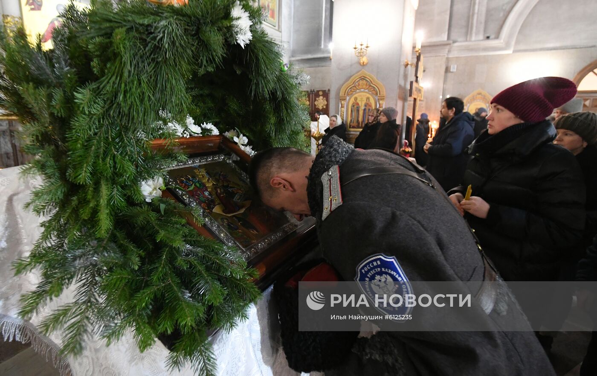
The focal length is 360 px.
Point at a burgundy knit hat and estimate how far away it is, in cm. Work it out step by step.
Location: (536, 97)
Endpoints: (490, 102), (575, 89)
Apparent size = √((575 - 490)² + (102 - 89)²) = 86 px
Actual size ≈ 31.7 cm
Depth = focal length · actual size / apparent size = 360 · 31.7 / 86 = 132.7 cm
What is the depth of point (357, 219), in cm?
78.5
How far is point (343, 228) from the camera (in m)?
0.800
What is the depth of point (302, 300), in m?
0.869
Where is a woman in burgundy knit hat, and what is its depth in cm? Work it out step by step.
Location: (523, 185)
Endpoints: (523, 82), (534, 326)
Apparent size = √((534 - 523)² + (326 - 82)²) = 244 px
Actual size ≈ 88.7 cm
Depth = focal length · actual size / apparent size = 360 · 88.7 / 244 = 130.9 cm
